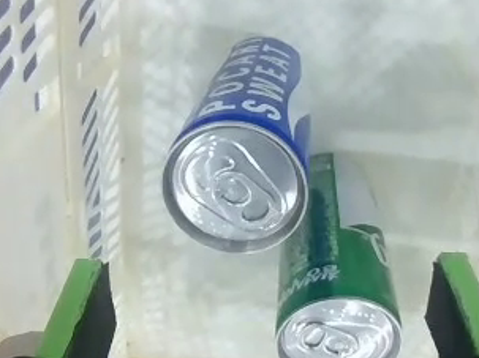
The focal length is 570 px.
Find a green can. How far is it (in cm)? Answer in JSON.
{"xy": [337, 324], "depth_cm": 21.4}
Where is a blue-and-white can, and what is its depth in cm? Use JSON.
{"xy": [234, 174], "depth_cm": 19.4}
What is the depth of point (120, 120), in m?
0.33
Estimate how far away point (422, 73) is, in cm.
30.2
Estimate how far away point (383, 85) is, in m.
0.31
